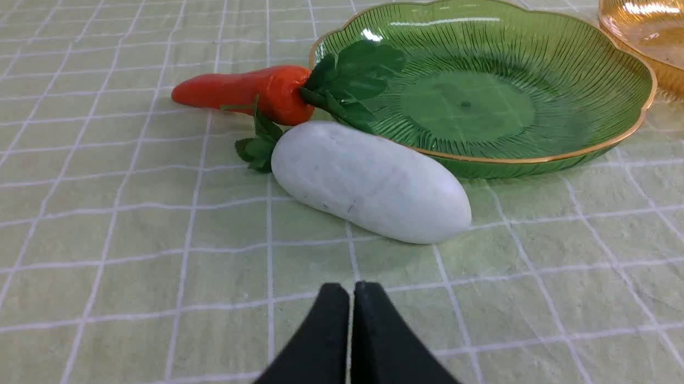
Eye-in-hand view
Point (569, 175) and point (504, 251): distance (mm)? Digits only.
88

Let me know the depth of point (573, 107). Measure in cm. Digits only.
38.9

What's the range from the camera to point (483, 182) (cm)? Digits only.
32.9

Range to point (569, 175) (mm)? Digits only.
332

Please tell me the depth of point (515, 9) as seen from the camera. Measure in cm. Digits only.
44.8

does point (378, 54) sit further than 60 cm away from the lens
No

